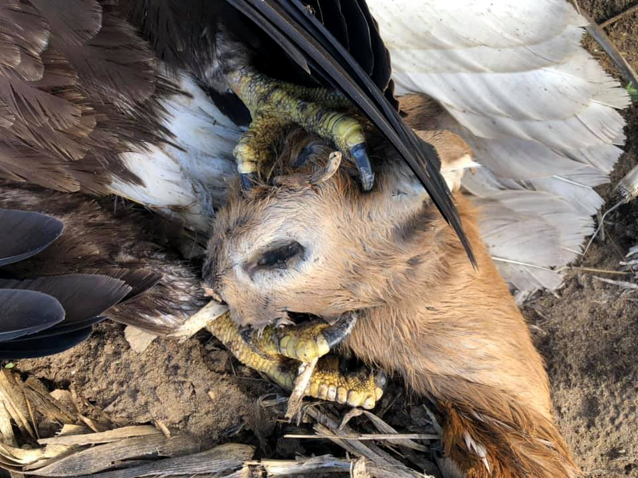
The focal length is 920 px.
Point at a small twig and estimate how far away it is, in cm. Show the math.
Pixel: (369, 436)
Edge pixels: (284, 436), (438, 436)
Apparent size = 438 - 284 = 154 px
Actual size ≈ 11.0 cm
Distance from the camera = focal length · actual size / apparent size = 920 · 11.0 / 154 = 65.7 cm
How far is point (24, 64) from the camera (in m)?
0.55
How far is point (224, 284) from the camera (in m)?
0.61
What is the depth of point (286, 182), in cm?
58.2
